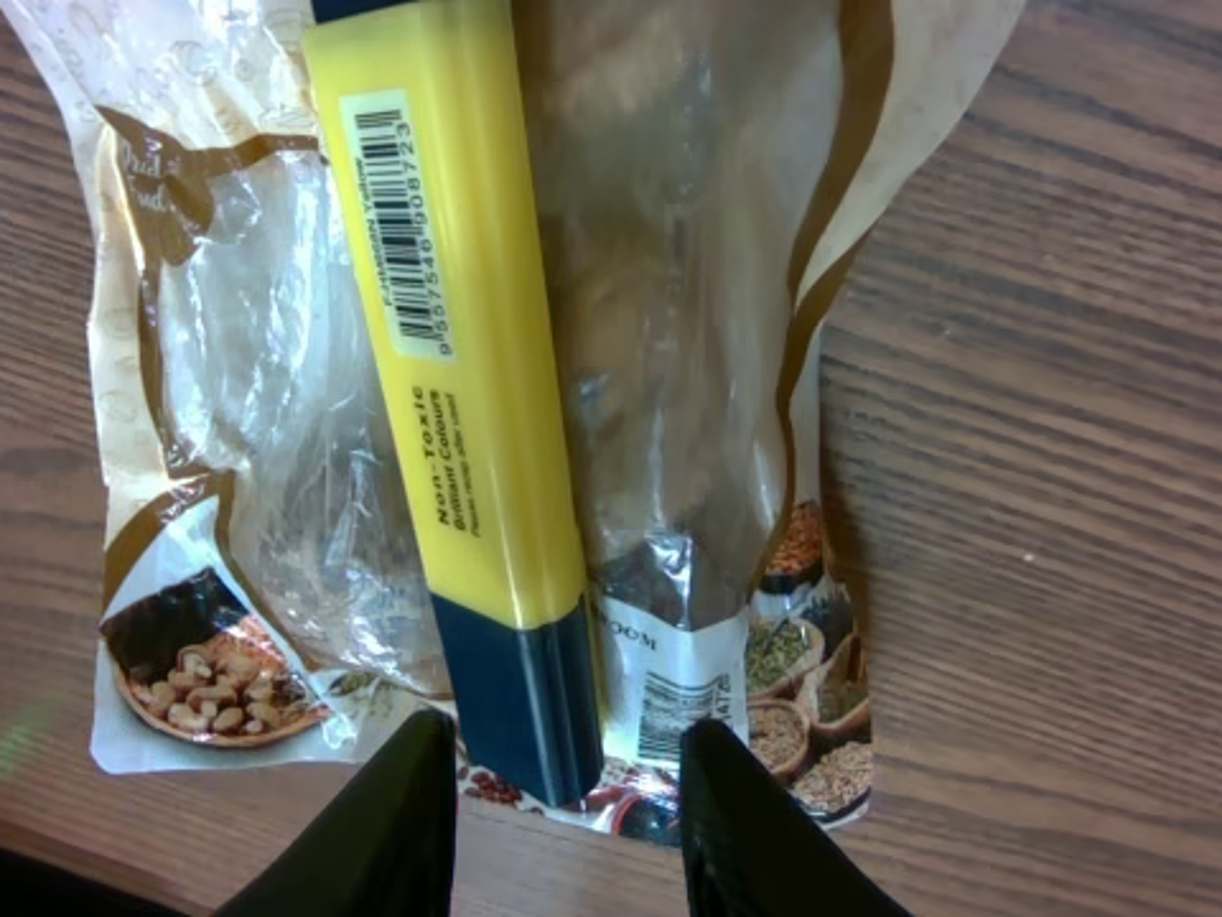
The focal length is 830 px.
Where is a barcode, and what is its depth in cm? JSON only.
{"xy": [383, 136], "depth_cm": 8.9}
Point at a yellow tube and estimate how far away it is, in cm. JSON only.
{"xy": [411, 62], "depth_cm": 8.3}
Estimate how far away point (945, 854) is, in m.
0.18
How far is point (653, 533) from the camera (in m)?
0.11
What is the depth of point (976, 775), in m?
0.17
